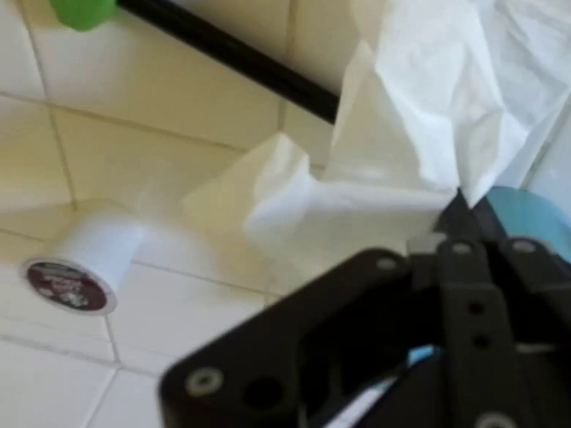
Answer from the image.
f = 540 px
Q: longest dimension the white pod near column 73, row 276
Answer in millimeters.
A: 60mm
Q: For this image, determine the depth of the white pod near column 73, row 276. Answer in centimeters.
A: 26.9cm
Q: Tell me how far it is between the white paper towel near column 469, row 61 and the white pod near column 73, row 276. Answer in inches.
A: 8.8in
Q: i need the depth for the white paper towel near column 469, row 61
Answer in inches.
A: 6.5in
